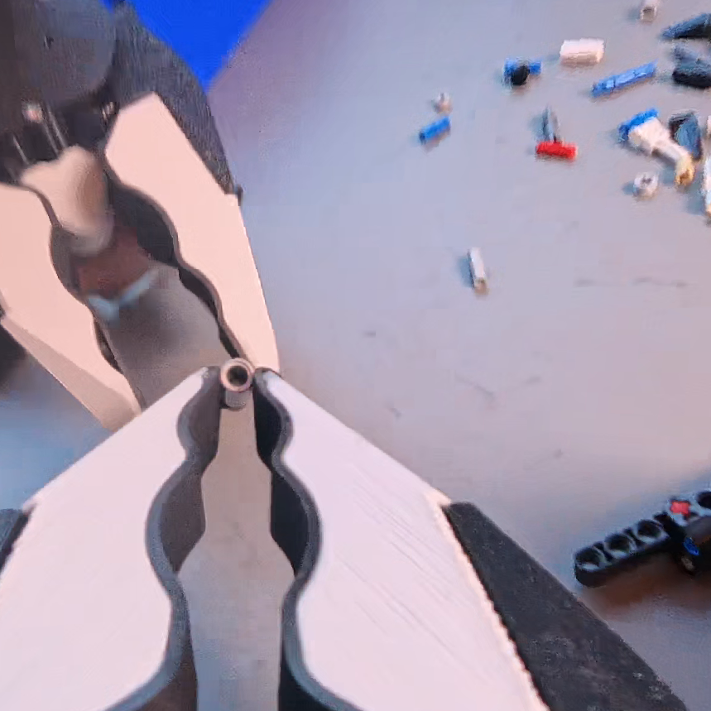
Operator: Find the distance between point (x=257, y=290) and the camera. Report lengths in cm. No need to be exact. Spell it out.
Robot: twenty centimetres
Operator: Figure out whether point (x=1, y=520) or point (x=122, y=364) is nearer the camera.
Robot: point (x=1, y=520)
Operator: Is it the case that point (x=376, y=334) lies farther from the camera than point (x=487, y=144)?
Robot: no
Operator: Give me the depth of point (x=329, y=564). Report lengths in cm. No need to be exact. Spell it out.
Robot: eight centimetres
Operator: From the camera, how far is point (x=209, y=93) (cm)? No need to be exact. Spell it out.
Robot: forty-three centimetres
